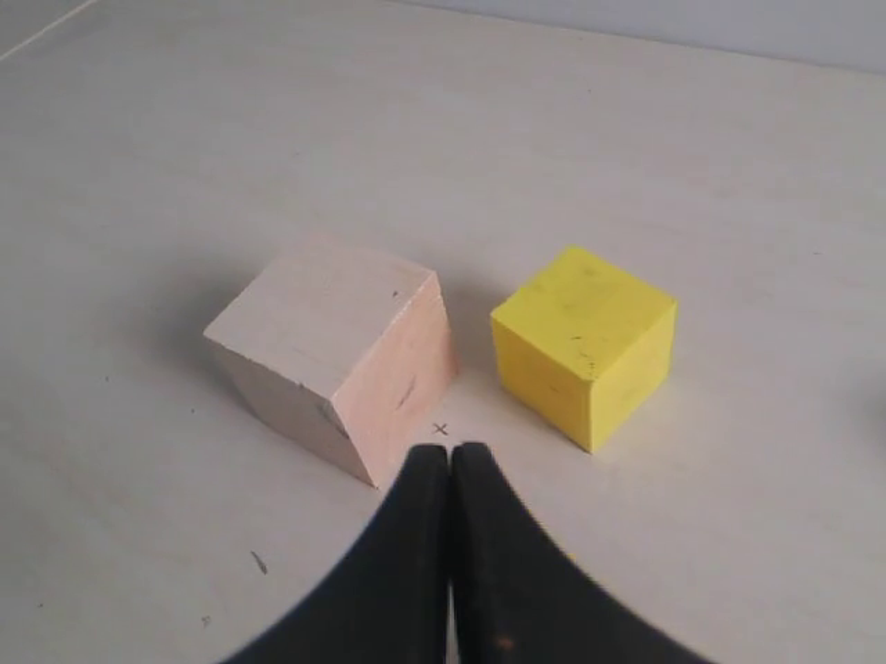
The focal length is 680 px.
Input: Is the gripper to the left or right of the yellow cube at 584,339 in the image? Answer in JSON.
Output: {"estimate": "left"}
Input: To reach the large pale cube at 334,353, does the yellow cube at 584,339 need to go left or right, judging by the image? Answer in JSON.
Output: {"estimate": "left"}
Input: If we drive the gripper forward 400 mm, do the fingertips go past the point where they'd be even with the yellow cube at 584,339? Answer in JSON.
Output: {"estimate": true}
